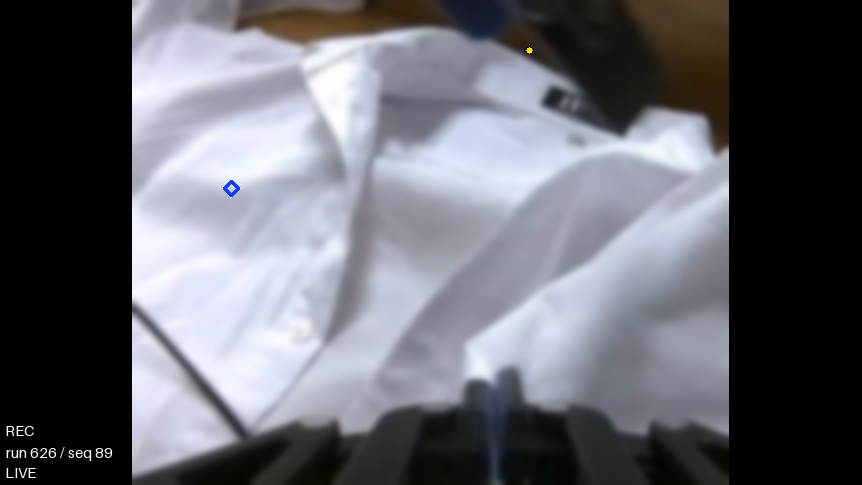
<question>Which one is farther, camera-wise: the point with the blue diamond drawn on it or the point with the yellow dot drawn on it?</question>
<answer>It would be the point with the yellow dot drawn on it.</answer>
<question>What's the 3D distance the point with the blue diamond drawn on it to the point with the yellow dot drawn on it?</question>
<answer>Close to 8.9 inches.</answer>
